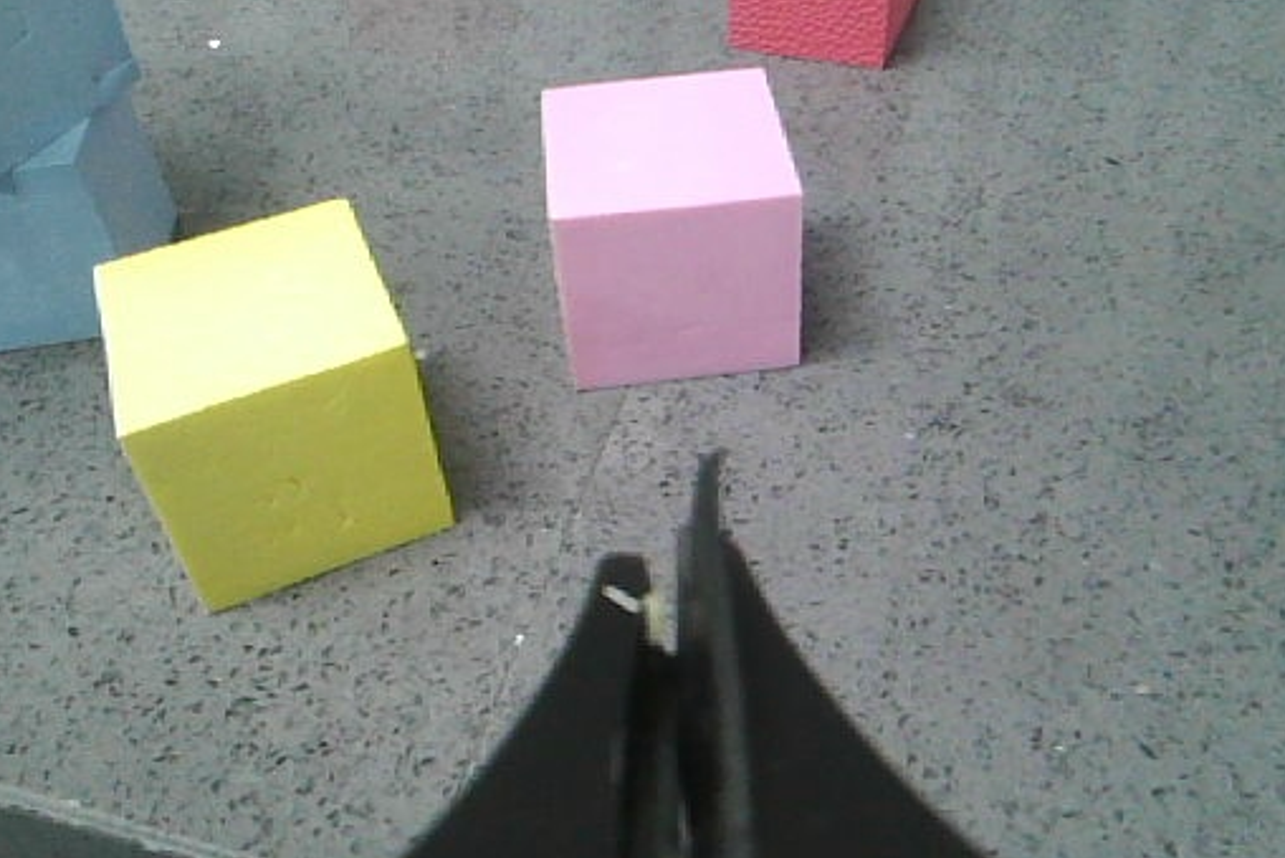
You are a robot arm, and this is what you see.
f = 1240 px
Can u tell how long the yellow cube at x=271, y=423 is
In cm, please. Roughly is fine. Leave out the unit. 8
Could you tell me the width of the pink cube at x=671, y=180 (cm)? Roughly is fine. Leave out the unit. 6
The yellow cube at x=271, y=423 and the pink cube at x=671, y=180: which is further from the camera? pink cube
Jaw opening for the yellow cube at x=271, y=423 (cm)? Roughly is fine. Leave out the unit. 6
